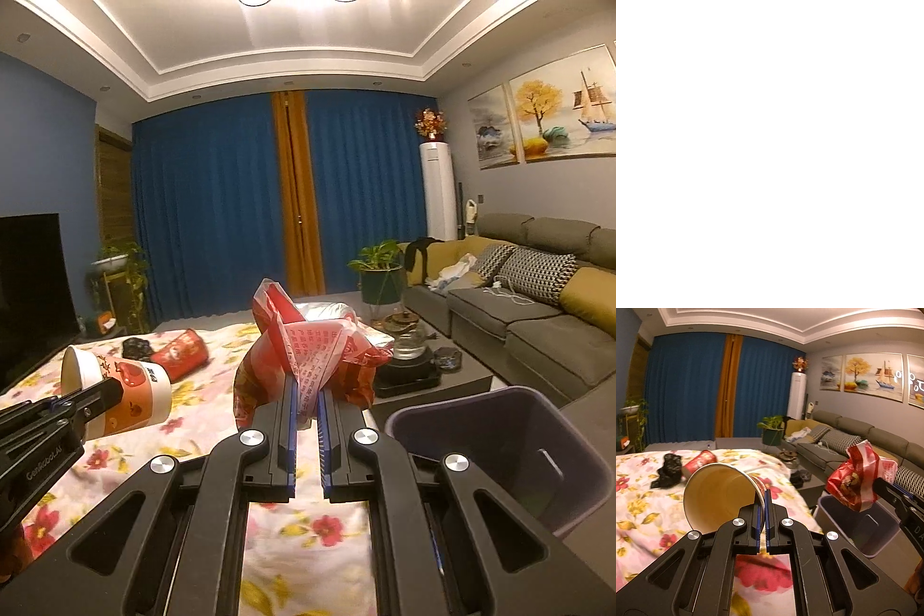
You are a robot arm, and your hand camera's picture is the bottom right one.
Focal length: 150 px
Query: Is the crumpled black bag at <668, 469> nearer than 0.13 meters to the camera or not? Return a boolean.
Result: false
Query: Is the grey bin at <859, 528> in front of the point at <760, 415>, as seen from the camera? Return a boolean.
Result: true
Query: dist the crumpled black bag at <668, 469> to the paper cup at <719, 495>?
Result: The distance is about 0.242 meters.
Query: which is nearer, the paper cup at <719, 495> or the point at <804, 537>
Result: The point at <804, 537> is the nearer one.
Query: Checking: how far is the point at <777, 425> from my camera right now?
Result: It's 1.311 meters away.
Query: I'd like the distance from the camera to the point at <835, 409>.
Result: Estimated at 2.505 meters.
